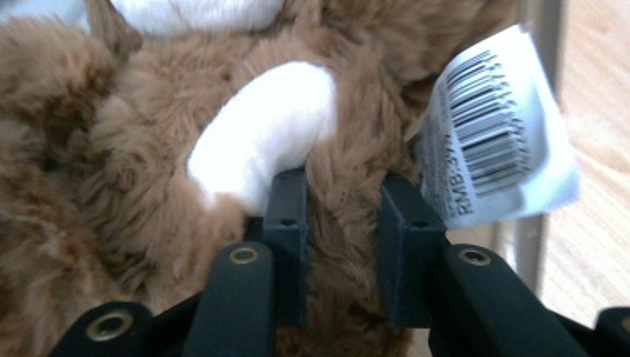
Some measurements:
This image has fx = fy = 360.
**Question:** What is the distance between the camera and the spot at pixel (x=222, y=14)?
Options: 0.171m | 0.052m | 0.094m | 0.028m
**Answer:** 0.094m

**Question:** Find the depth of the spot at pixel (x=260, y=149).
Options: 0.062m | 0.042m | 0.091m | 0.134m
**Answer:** 0.091m

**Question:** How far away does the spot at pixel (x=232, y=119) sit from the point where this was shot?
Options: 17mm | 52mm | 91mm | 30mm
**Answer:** 91mm

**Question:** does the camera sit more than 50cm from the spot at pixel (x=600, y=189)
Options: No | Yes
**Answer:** No

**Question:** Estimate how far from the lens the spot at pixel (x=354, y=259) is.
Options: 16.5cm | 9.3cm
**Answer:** 9.3cm

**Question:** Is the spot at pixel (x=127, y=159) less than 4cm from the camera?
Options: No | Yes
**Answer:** No

